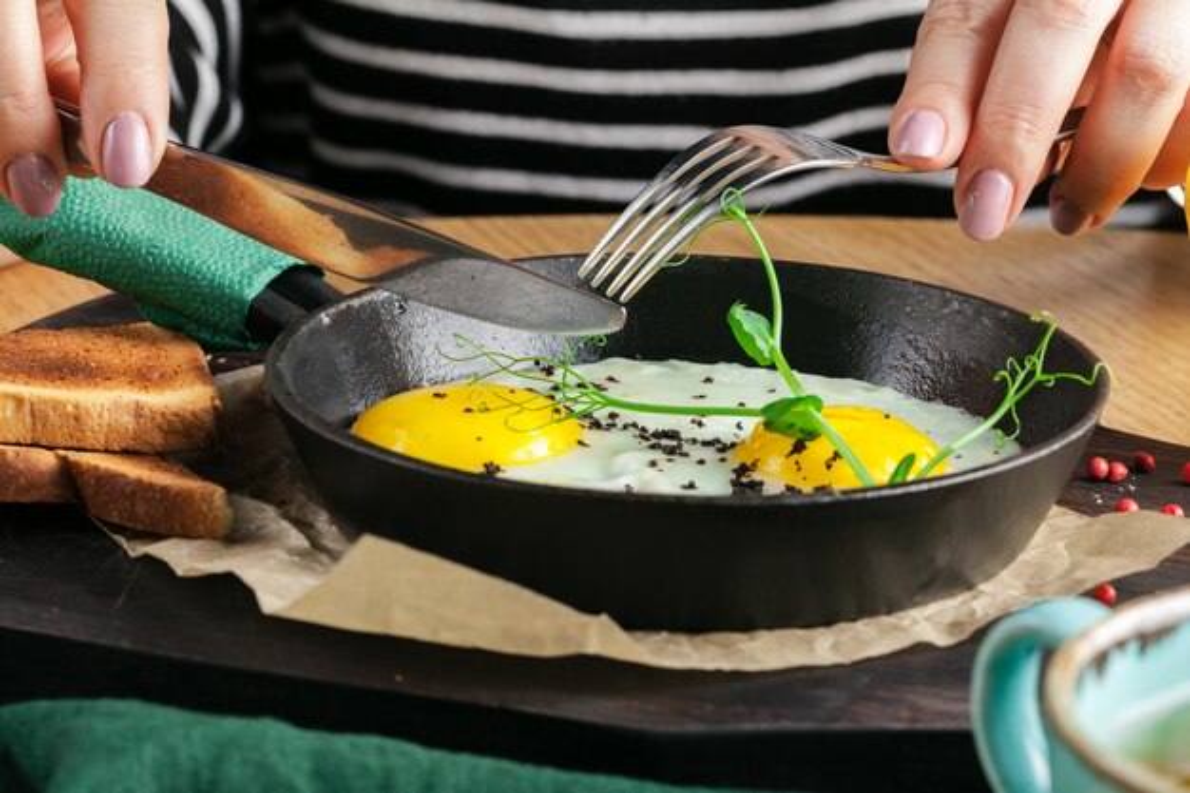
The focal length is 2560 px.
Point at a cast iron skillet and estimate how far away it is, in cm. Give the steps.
Location: (700, 531)
Endpoints: (295, 440), (1076, 457)
Span in pixels = sqrt((1076 - 295)^2 + (457 - 440)^2) = 781 px
Real span ≈ 15.8 cm
Depth = focal length * real span / span in pixels = 2560 * 15.8 / 781 = 51.8 cm
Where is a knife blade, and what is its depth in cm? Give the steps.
Location: (362, 240)
Endpoints: (65, 137), (620, 328)
Span in pixels = sqrt((620 - 65)^2 + (328 - 137)^2) = 587 px
Real span ≈ 13.0 cm
Depth = focal length * real span / span in pixels = 2560 * 13.0 / 587 = 56.7 cm
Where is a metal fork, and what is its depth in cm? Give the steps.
Location: (704, 189)
Endpoints: (578, 272), (1080, 109)
Span in pixels = sqrt((1080 - 578)^2 + (272 - 109)^2) = 528 px
Real span ≈ 12.3 cm
Depth = focal length * real span / span in pixels = 2560 * 12.3 / 528 = 59.6 cm
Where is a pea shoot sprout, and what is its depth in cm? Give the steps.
Location: (765, 354)
Endpoints: (440, 354), (1090, 383)
Span in pixels = sqrt((1090 - 440)^2 + (383 - 354)^2) = 651 px
Real span ≈ 14.8 cm
Depth = focal length * real span / span in pixels = 2560 * 14.8 / 651 = 58.2 cm
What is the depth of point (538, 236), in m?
0.772
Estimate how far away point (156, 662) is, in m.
0.504
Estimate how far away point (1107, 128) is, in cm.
64.8
